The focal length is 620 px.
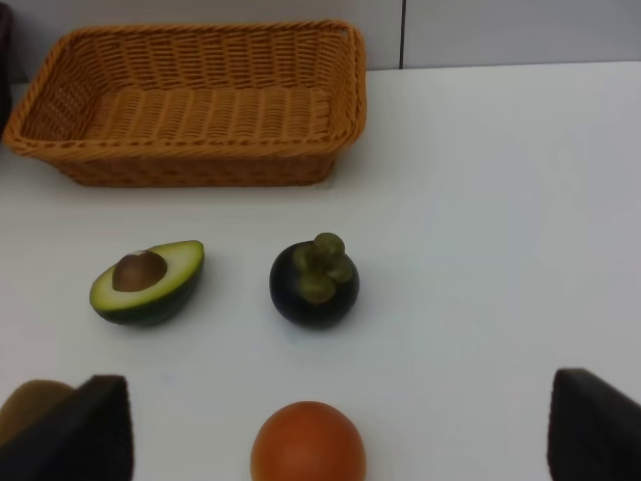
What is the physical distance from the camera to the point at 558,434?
0.114 meters

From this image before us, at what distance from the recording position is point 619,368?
418 millimetres

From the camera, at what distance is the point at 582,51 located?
666 mm

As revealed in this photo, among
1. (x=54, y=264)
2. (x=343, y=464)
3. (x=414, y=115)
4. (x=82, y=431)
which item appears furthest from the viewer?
(x=414, y=115)

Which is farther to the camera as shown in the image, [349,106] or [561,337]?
[349,106]

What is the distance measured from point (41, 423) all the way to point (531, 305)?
0.411 m

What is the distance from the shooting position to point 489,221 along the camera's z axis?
0.519m

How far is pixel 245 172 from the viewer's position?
542 mm

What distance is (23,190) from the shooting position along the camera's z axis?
0.581m

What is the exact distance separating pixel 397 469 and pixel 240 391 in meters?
0.115

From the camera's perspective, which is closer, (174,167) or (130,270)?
(130,270)

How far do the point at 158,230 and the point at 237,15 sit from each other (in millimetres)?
255

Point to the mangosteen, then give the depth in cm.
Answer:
(314, 283), 41.2 cm

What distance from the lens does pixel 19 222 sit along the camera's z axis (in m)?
0.551

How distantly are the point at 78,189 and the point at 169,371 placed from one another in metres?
0.230

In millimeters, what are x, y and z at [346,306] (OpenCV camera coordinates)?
(18, 45, 426)

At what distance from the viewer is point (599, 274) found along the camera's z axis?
474 mm

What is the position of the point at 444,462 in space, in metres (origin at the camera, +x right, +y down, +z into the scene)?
(0.075, 0.134, 0.381)
